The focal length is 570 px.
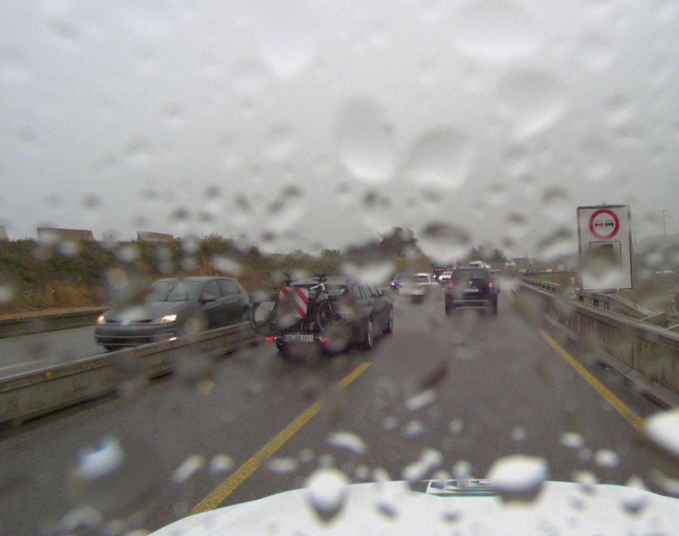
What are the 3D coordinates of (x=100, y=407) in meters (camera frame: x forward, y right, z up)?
(7.30, -2.64, -1.59)

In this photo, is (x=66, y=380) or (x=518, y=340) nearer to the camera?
(x=66, y=380)

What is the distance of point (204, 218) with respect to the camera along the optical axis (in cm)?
966

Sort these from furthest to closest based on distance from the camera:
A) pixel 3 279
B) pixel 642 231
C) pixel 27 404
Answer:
pixel 3 279 → pixel 642 231 → pixel 27 404

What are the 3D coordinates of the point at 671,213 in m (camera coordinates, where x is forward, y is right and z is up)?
(11.79, 7.61, 1.23)

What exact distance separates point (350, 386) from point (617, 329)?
4363 mm

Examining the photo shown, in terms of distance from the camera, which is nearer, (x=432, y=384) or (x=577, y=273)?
(x=432, y=384)

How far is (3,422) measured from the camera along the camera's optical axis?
22.2 feet

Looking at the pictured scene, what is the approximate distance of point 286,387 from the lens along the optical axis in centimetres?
767

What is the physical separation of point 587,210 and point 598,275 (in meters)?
1.55

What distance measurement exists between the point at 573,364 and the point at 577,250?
8.73 ft

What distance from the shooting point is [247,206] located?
31.5 ft

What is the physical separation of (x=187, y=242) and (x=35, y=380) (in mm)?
37970

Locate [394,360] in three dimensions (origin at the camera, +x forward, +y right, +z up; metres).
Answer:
(9.67, 1.02, -1.54)

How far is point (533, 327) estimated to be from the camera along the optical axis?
12.9 metres

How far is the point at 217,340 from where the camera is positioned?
956cm

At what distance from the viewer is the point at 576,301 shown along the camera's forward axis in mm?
12705

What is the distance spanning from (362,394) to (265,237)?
2.97 metres

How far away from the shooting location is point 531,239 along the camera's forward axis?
1310 cm

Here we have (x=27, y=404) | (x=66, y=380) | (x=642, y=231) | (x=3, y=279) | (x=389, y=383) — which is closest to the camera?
(x=27, y=404)

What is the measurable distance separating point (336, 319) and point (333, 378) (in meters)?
0.95

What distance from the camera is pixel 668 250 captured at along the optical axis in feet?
39.0
